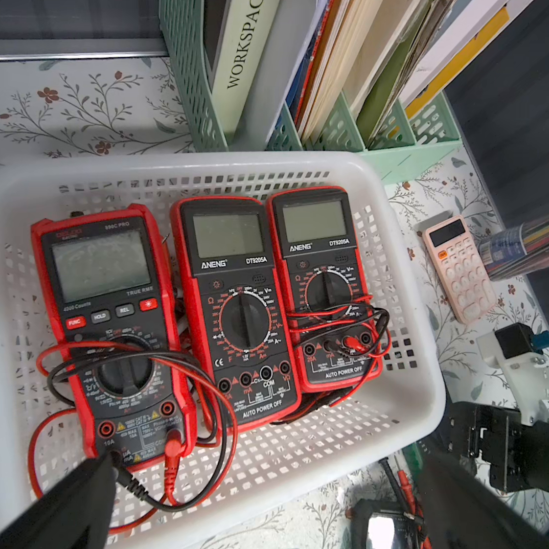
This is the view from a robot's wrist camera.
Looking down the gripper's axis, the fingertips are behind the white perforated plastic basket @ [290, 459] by 11.9 centimeters.
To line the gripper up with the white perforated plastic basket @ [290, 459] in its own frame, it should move 2.3 centimeters to the right and 15.2 centimeters down.
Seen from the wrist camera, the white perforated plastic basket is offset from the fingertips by 2.3 centimeters to the right.
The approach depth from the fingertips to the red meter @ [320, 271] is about 22.9 centimeters.
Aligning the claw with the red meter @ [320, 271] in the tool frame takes 5.6 centimeters to the right and 4.4 centimeters down.
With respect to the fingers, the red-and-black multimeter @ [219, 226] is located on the left.
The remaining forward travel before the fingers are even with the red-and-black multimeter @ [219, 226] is 21.1 centimeters.
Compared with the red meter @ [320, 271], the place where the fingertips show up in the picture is lower.
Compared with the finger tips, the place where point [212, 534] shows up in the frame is lower.
